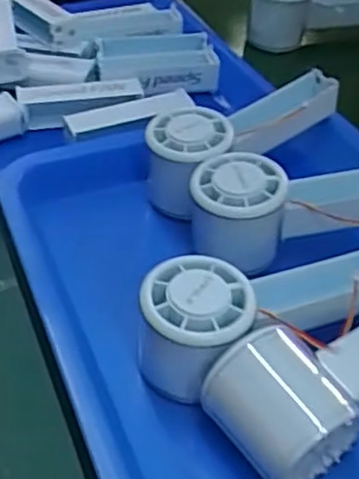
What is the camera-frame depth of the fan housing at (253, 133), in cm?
46.4
